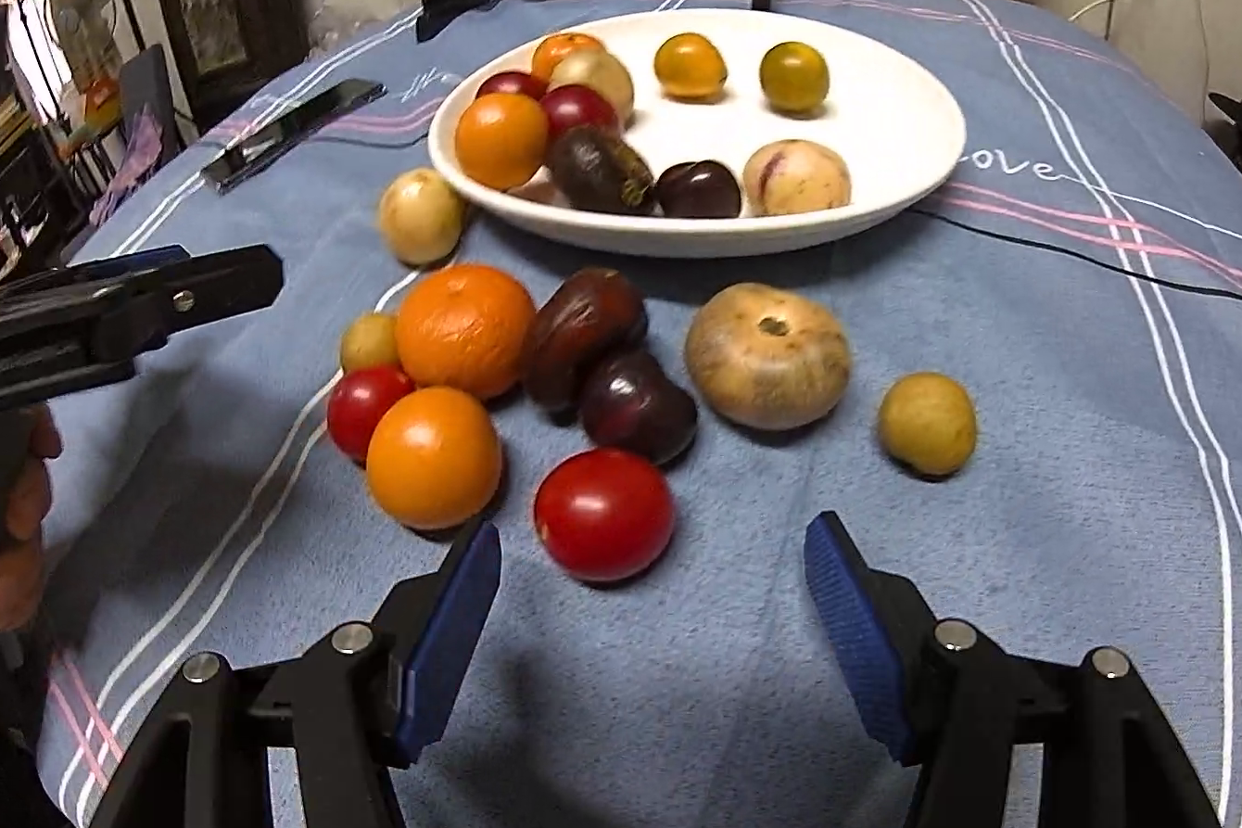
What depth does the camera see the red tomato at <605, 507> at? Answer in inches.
about 4.7 in
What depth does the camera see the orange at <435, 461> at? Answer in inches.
about 5.0 in
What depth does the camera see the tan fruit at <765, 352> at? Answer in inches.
about 5.6 in
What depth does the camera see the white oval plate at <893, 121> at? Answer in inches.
about 9.8 in
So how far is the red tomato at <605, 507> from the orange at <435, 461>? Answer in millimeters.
about 43 mm
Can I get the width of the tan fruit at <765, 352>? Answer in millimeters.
about 44 mm
